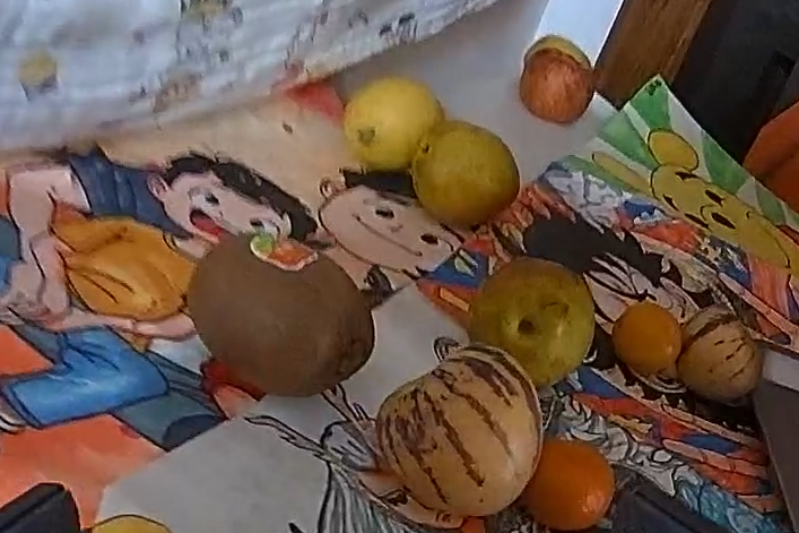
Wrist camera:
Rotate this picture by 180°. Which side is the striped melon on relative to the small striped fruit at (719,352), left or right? right
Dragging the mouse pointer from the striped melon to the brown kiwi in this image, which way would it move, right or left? left
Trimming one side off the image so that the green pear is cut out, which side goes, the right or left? right
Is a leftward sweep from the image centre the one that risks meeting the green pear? no
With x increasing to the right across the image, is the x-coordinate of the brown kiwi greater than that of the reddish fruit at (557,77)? no
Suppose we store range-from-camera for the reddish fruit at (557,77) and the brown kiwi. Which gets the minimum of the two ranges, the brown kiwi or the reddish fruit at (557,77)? the brown kiwi
